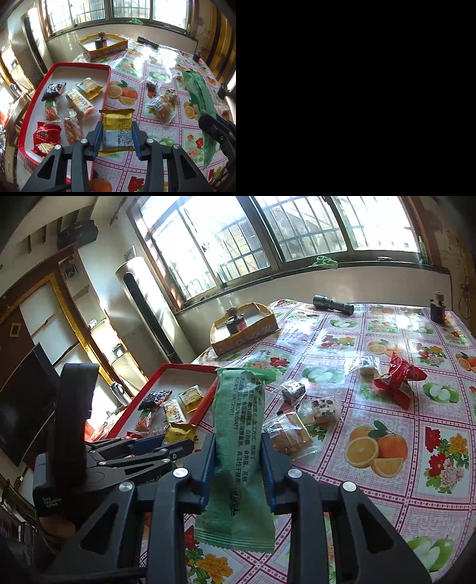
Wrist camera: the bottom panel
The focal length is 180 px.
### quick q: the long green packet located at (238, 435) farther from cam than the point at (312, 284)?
no

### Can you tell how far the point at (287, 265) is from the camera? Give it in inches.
45.1 inches

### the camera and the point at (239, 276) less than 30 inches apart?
no

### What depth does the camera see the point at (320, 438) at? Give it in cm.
22.4 centimetres

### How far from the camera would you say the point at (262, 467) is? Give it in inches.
3.9 inches

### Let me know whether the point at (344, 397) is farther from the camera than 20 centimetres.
yes

